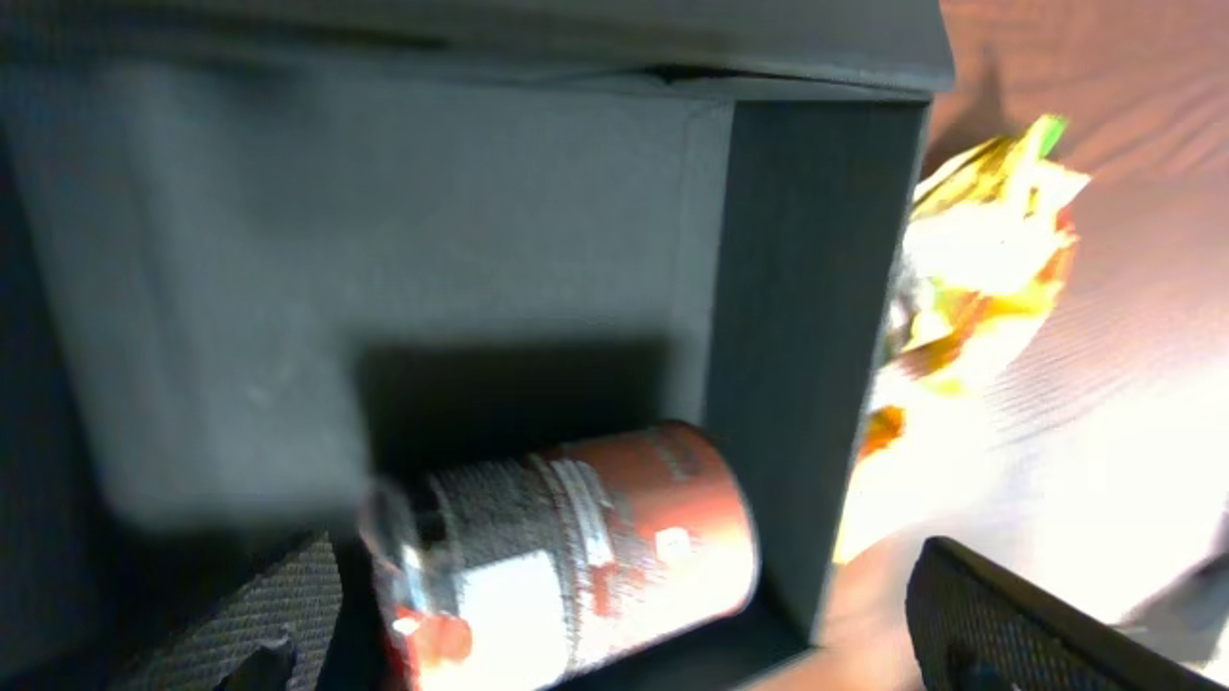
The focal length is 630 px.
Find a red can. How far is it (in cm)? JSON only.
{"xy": [565, 553], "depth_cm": 16.3}
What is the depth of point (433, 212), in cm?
17.7
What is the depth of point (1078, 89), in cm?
31.0
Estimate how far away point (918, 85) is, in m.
0.142
